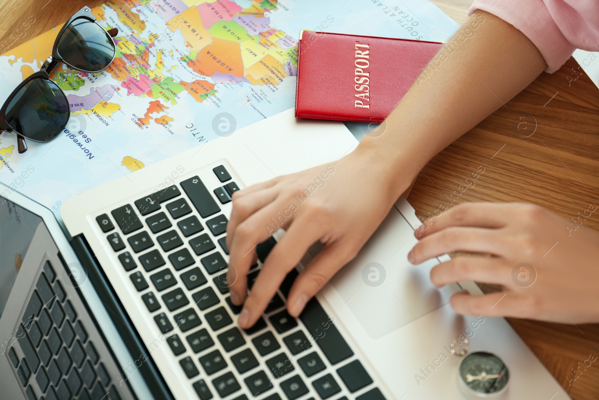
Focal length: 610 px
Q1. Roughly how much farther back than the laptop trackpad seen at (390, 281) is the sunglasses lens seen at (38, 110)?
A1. about 0.092 metres

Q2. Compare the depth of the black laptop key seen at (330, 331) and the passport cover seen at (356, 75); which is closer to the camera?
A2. the black laptop key

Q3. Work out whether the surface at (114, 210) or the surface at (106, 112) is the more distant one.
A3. the surface at (106, 112)

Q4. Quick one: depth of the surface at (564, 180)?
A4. about 0.485 metres

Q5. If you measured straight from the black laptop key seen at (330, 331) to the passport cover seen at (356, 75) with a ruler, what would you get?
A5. about 0.235 metres

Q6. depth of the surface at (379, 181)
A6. about 0.474 metres

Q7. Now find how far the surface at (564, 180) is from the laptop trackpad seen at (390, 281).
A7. about 0.170 metres

